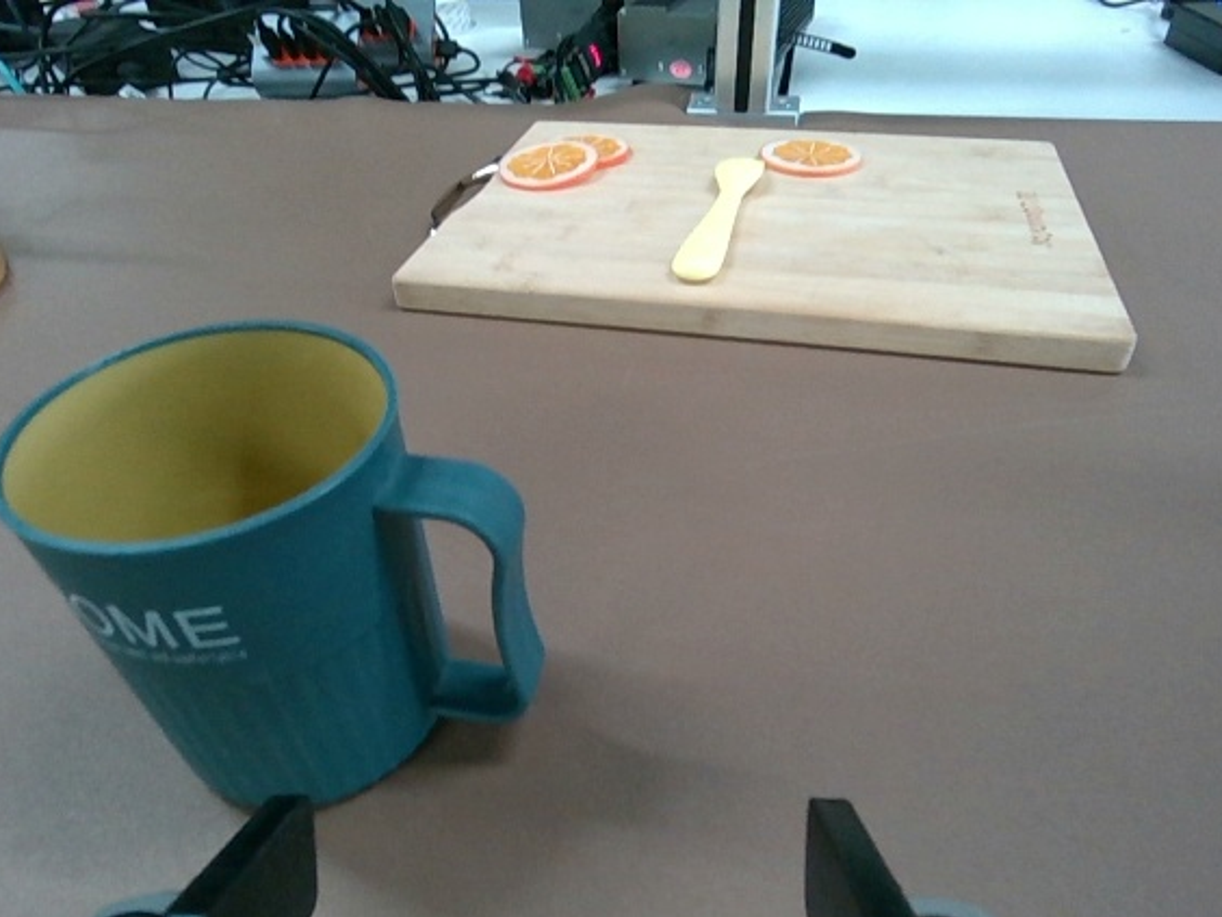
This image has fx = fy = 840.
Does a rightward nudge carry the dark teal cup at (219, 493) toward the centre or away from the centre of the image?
toward the centre

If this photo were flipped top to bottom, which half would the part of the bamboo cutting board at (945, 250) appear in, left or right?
right

